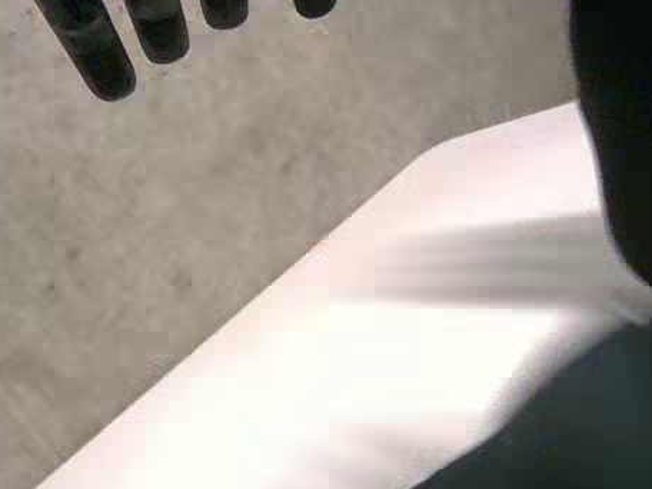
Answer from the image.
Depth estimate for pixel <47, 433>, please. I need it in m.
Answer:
0.575 m
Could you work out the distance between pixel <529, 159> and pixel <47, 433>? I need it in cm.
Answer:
56.9 cm
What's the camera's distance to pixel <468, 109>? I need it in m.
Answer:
0.934 m
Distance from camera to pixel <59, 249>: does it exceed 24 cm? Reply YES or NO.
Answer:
YES
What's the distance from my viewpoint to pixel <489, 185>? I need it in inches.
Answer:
22.7 in
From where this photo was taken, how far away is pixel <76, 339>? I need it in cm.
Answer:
59.4 cm
